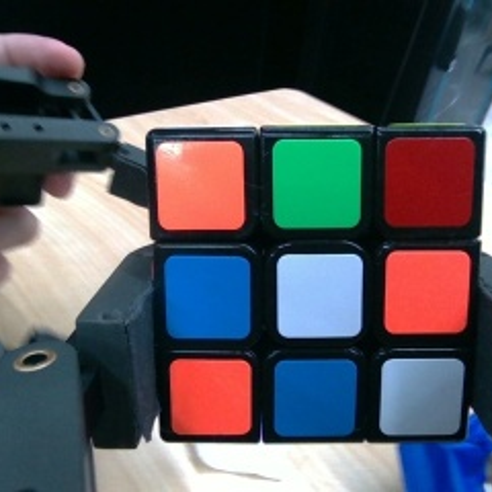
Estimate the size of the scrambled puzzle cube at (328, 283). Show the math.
Real size: about 5.6 cm
Endpoints: (156, 286), (474, 282)
Apparent size = sqrt((474 - 156)^2 + (286 - 282)^2) = 318 px
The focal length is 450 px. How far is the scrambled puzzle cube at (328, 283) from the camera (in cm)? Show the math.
Distance = focal length * real size / apparent size = 450 * 5.6 / 318 = 7.9 cm
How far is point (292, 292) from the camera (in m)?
0.08
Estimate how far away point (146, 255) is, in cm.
9.2
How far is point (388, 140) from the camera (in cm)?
7.5
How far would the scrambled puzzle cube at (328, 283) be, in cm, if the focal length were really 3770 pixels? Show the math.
Distance = focal length * real size / apparent size = 3770 * 5.6 / 318 = 66.4 cm
